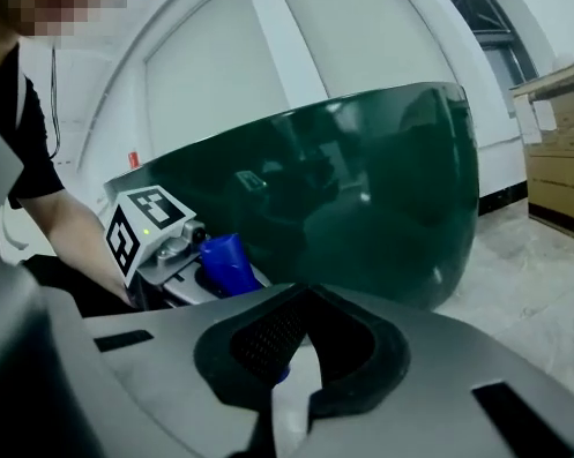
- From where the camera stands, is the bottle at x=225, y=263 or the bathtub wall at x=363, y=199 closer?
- The bottle.
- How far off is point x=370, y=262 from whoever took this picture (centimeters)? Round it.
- 31 cm.
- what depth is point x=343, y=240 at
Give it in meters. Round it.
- 0.29 m.
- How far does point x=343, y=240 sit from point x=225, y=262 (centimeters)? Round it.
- 20 cm.
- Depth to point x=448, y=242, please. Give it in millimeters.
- 281 mm.
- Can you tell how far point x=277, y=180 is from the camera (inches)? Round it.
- 11 in.
